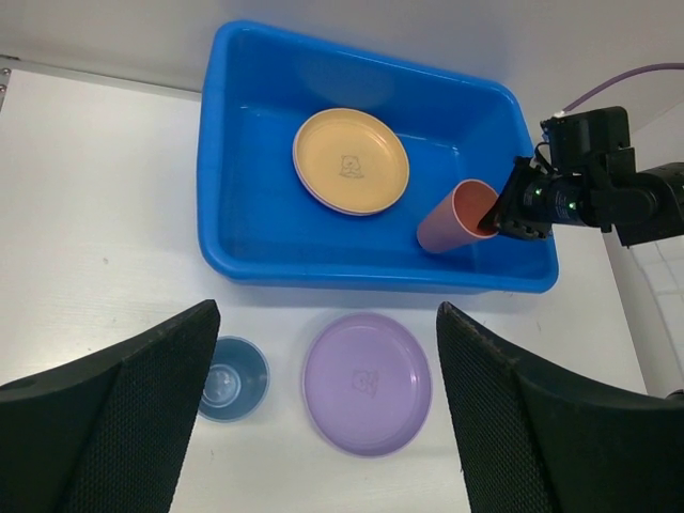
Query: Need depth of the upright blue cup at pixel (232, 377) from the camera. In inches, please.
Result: 20.2in.
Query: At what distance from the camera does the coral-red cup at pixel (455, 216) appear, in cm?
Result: 58.9cm.
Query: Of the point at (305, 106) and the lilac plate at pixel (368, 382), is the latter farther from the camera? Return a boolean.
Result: False
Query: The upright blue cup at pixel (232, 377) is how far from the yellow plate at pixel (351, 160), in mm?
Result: 406mm.
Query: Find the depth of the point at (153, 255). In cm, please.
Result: 57.5cm.
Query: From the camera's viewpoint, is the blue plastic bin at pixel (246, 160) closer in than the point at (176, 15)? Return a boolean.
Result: False
